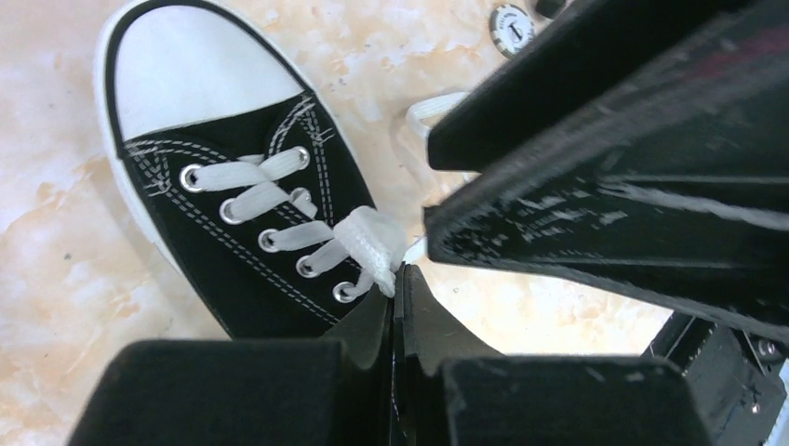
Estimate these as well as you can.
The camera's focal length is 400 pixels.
1. If the image is cropped to the columns between its right edge and the poker chip at (511, 22)'s center, is the shoe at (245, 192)'s center inside the crop?
1. yes
2. no
2
2. In a depth image where larger numbers mean farther from the camera, which would have the smaller value, the poker chip at (511, 22) or the shoe?
1. the shoe
2. the poker chip
1
3. To stretch a string straight from the camera to one object, which needs the shorter string, the poker chip at (511, 22) or the shoe?
1. the shoe
2. the poker chip
1
4. With a dark bar growing down from the image's top, would the poker chip at (511, 22) stay uncovered longer than the shoe?
1. no
2. yes
1
5. Is the claim 'the shoe is not on the left side of the photo' correct?
1. yes
2. no
2
